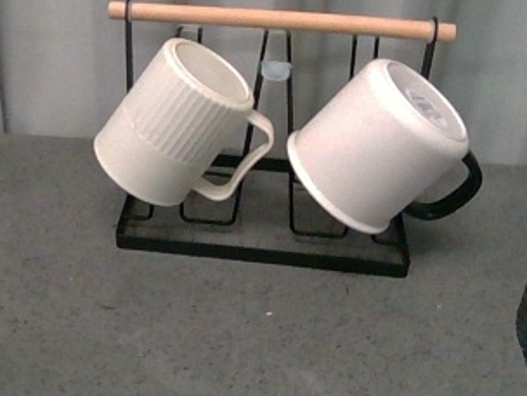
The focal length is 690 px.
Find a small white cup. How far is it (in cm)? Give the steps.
Location: (191, 101)
Opposite edges: (139, 199), (235, 71)
Apparent span = √((235 − 139)² + (199 − 71)²) = 160 px
Actual span ≈ 11.4 cm
Distance = focal length × actual span ÷ apparent span = 690 × 11.4 ÷ 160 = 49.2 cm
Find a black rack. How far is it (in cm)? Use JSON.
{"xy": [273, 223], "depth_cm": 56.9}
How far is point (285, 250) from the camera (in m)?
0.525
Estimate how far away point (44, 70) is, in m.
0.675
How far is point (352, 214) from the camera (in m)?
0.465
